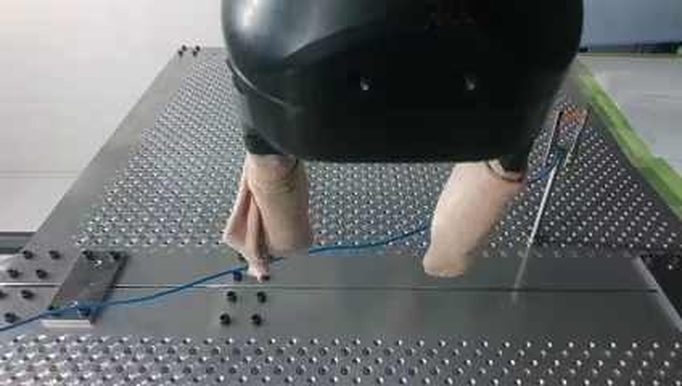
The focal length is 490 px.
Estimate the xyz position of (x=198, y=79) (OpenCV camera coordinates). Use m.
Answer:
(-0.285, -0.248, 0.945)

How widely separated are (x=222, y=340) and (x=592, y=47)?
3.348 feet

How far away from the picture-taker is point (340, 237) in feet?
1.905

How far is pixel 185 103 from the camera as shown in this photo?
2.818 ft

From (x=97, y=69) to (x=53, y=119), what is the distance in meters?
0.277

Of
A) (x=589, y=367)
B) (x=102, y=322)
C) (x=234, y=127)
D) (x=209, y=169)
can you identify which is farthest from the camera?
(x=234, y=127)

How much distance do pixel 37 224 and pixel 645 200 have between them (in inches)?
68.45

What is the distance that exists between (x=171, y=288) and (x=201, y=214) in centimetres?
12.7

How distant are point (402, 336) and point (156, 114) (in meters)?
0.588

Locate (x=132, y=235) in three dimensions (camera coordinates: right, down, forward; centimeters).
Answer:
(-25.3, 3.2, 58.1)

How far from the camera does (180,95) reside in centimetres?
88.6

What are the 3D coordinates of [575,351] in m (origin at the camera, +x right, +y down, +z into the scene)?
(0.211, 0.132, 0.454)

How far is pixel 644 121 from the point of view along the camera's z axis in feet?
2.669

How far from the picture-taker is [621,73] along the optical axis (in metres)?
0.976

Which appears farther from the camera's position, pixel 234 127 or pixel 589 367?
pixel 234 127

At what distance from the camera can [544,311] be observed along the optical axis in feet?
1.612

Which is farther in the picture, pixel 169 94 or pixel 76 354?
pixel 169 94

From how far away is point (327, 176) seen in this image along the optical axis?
68.4 cm

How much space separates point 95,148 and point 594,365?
1758 mm

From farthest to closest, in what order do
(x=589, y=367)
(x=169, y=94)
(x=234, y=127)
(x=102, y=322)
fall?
(x=169, y=94) > (x=234, y=127) > (x=102, y=322) > (x=589, y=367)

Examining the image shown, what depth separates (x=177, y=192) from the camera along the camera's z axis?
65.3 cm

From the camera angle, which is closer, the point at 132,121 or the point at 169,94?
the point at 132,121

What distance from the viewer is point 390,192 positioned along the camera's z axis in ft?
2.146
